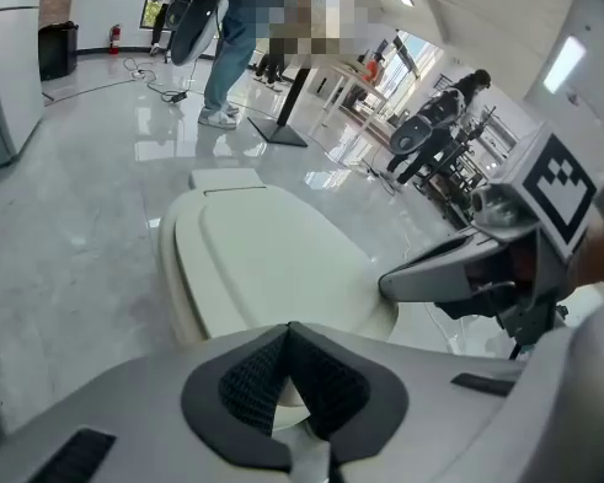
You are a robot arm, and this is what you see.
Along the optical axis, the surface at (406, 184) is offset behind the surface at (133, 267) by 1.946m.
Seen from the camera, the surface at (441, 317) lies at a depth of 0.990m.
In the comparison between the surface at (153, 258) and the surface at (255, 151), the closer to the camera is the surface at (153, 258).
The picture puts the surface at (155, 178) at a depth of 0.598m.
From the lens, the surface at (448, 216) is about 2.704m away.
